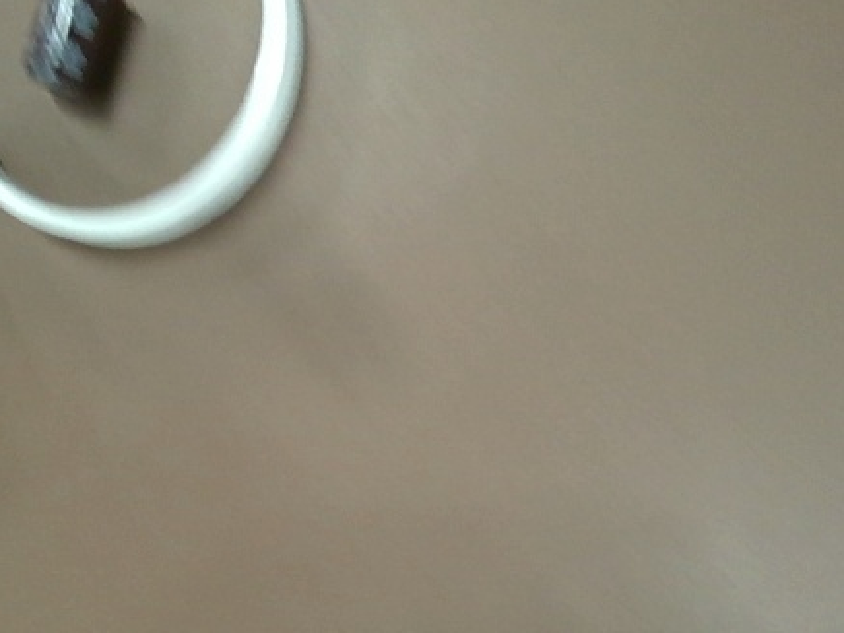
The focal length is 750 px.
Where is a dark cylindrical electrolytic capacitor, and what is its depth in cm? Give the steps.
Location: (80, 16)
Edges: (37, 19), (121, 45)
Size in pixels = √((121 - 37)² + (45 - 19)²) = 88 px
Real size ≈ 3.5 cm
Distance from the camera = focal length × real size / size in pixels = 750 × 3.5 / 88 = 29.8 cm
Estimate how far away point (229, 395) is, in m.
0.33
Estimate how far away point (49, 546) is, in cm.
35.7
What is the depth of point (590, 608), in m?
0.32
